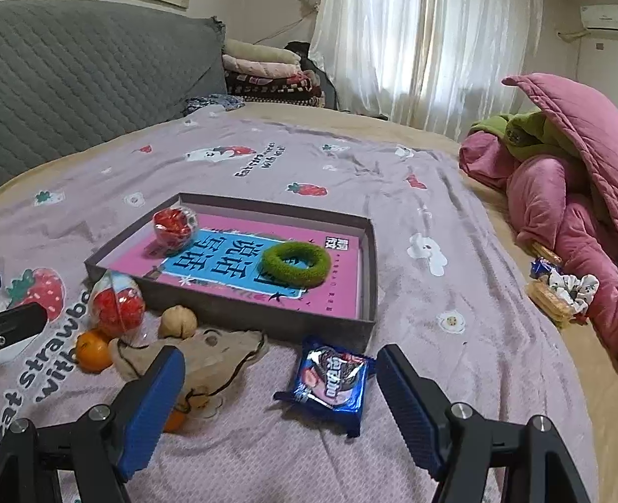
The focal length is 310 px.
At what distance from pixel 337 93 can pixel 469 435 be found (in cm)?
287.8

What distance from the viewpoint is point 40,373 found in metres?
0.175

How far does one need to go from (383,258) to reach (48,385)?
410mm

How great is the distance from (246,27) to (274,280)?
2942 millimetres

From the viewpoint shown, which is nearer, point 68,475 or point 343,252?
point 68,475

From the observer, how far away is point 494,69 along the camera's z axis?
7.029 feet

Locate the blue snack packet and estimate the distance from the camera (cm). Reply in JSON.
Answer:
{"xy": [330, 382], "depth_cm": 21.0}

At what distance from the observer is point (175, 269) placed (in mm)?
326

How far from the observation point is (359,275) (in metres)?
0.355

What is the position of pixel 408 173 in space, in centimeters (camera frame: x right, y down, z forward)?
(25.7, -20.0, 74.2)

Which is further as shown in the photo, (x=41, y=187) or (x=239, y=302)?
(x=41, y=187)

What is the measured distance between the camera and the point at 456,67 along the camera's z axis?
2.228 m

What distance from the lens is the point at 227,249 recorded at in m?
0.376

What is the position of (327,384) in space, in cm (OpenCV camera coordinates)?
(1.5, 9.6, 20.9)

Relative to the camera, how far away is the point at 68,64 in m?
0.592

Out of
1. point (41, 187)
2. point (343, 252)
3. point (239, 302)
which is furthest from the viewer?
point (41, 187)

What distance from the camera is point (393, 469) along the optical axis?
16.8 cm

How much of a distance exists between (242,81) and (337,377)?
205.4 centimetres
